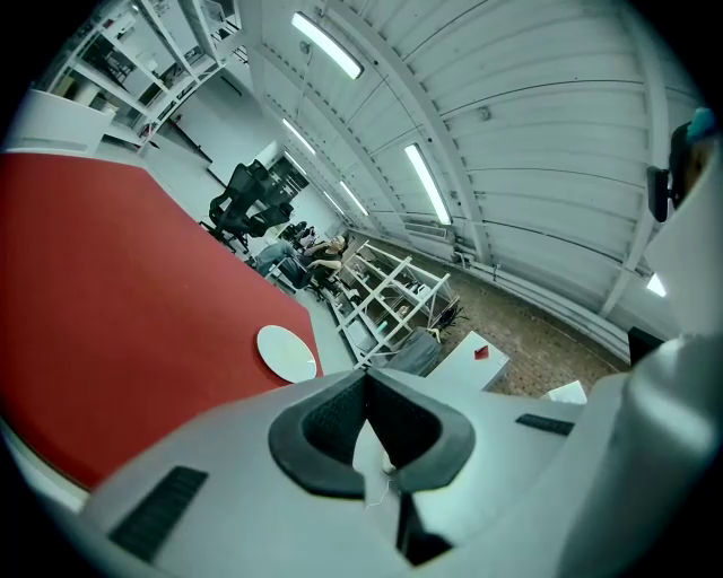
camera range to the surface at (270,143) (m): 3.01
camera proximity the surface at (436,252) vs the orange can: Not in frame.
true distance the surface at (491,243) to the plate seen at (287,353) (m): 2.64
